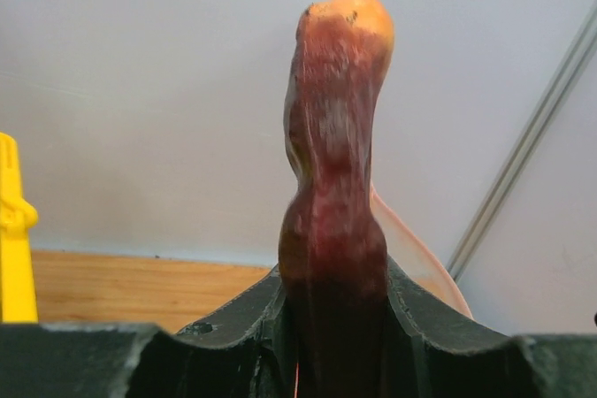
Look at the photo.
how far ahead of the gripper tips is the yellow basket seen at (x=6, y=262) along its axis

39mm.

to reach the yellow basket do the jaws go right? Answer yes or no.

No.

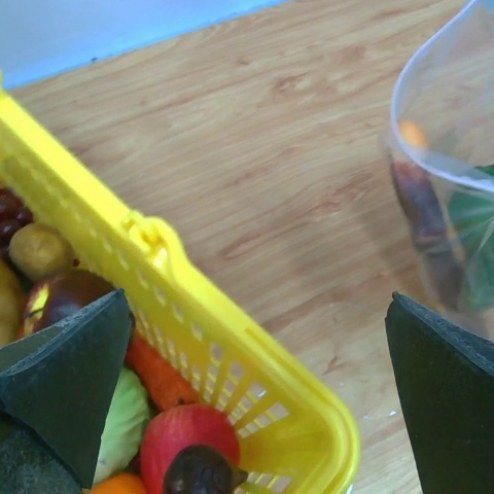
how far ahead of the gripper tips is the cabbage along its axis

34mm.

to reach the red fruit seen at (x=188, y=424) do the jaws go right? Answer yes or no.

No.

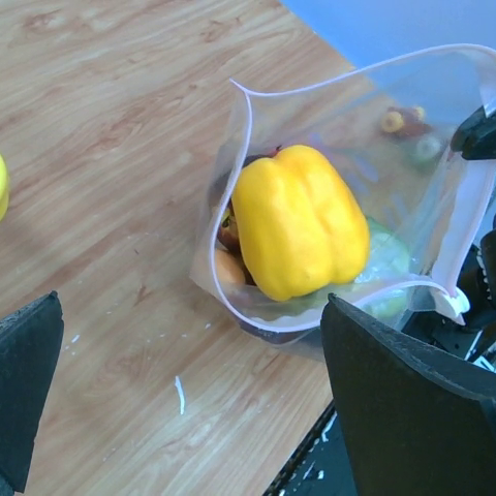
how far ahead of the gripper tips is the yellow pepper along its axis

67mm.

to reach the yellow pepper do the jaws go right? Answer yes or no.

Yes.

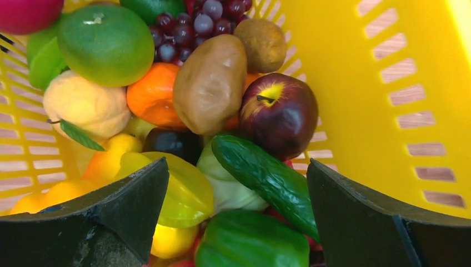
how far ahead of the gripper tips is the yellow basket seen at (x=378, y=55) along its axis

56mm.

to reach the yellow basket do the jaws go right? Answer yes or no.

Yes.

